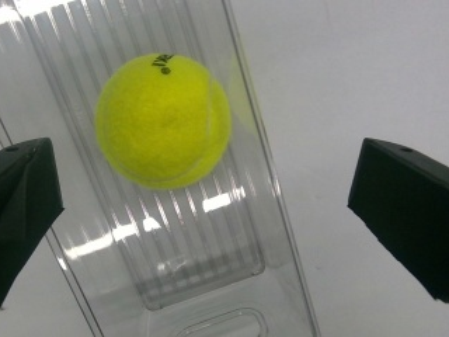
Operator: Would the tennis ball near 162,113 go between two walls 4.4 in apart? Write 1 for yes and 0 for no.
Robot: 1
